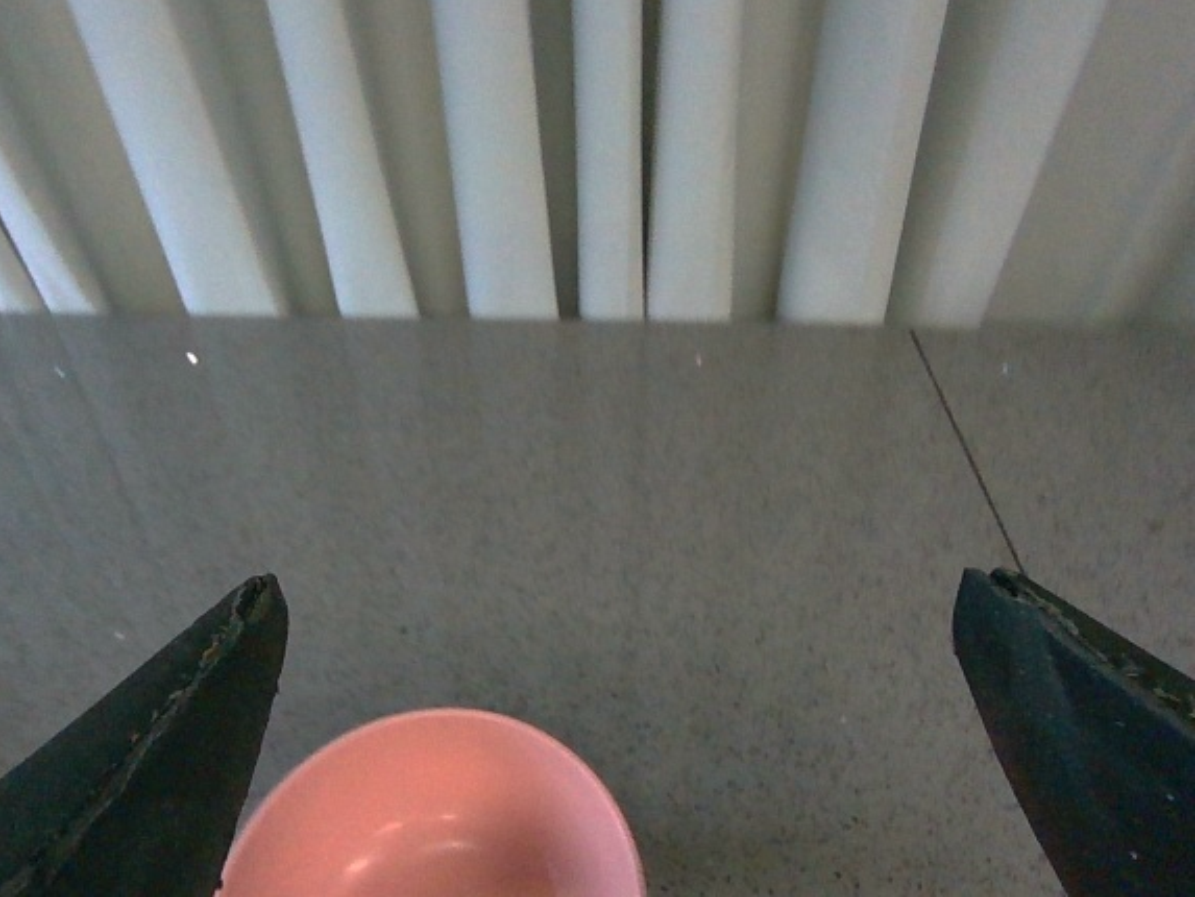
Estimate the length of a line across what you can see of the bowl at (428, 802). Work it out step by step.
Actual span: about 11.8 cm
Edges: (265, 803), (614, 803)
Span in the image = 614 - 265 = 349 px
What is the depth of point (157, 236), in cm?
62.6
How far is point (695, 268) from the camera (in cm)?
58.4
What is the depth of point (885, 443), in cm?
49.6
